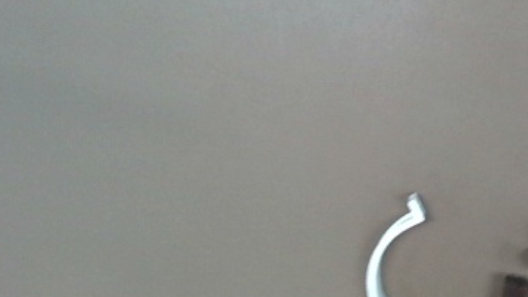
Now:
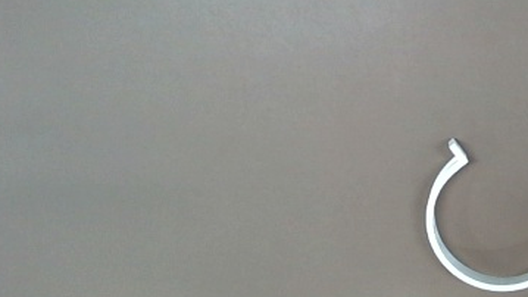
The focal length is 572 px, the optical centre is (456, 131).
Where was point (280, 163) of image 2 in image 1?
[239, 177]
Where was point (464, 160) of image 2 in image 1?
[420, 218]
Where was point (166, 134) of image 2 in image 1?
[134, 121]
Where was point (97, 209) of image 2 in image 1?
[46, 178]
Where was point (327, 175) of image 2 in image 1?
[283, 199]
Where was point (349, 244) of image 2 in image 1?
[288, 272]
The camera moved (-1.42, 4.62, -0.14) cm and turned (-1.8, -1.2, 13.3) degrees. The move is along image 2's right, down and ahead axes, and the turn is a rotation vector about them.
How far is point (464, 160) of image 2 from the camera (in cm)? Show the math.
Match in image 1: (420, 218)
Lens distortion: small
Corrected for the turn = (420, 218) rotated by (1.8, 1.2, -13.3) degrees = (451, 204)
Disparity in y = 204 - 160 = 44 px
Pixels from centre = 204 - 131 = 73 px
Depth = (focal length * move down - pixels from centre * move ahead) / disparity = (572 * 4.62 - 73 * (-0.14)) / 44 = (2642.64 - (-10.22)) / 44 = 2652.86 / 44 = 60.3 cm
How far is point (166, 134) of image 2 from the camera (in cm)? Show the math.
Match in image 1: (134, 121)
Lens distortion: small
Corrected for the turn = (134, 121) rotated by (1.8, 1.2, -13.3) degrees = (154, 175)
Disparity in y = 175 - 134 = 41 px
Pixels from centre = 175 - 131 = 44 px
Depth = (focal length * move down - pixels from centre * move ahead) / disparity = (572 * 4.62 - 44 * (-0.14)) / 41 = (2642.64 - (-6.16)) / 41 = 2648.8 / 41 = 64.6 cm
